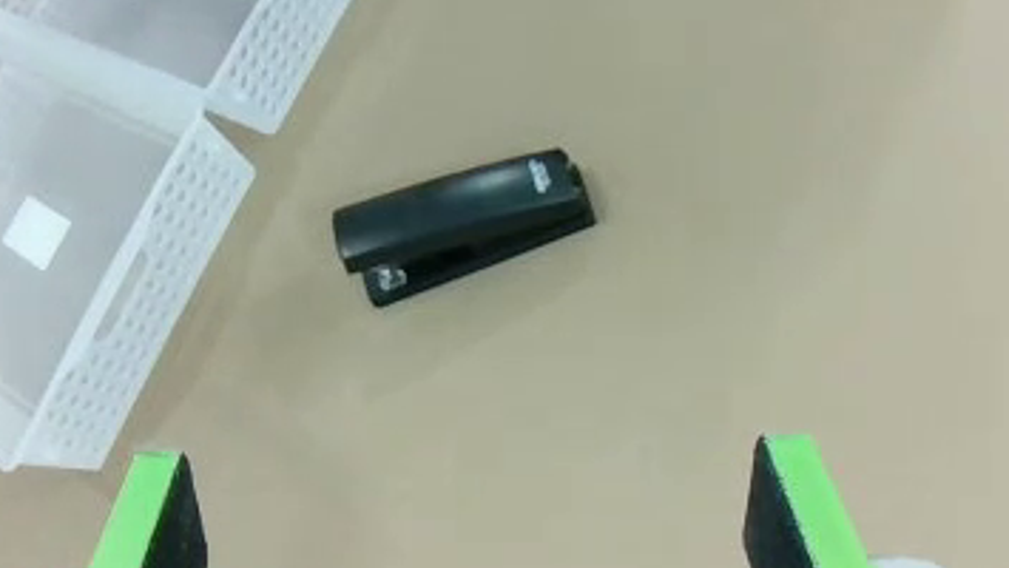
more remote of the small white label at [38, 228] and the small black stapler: the small white label
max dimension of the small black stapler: 112mm
